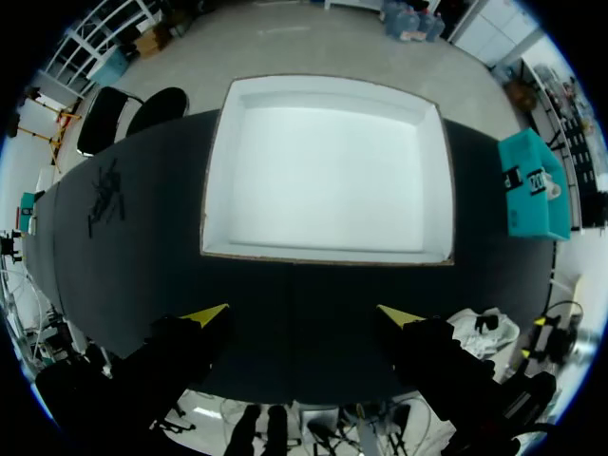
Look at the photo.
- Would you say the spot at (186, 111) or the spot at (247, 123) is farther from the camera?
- The spot at (186, 111) is the farther one.
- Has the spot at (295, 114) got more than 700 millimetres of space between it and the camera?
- No
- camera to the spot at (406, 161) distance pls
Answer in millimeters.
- 348 millimetres.
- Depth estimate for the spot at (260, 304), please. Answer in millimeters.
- The spot at (260, 304) sits about 347 millimetres away.
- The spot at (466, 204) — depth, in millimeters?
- Estimated at 349 millimetres.
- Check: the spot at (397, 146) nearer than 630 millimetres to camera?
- Yes
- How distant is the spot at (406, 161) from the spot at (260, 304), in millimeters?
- Looks like 395 millimetres.
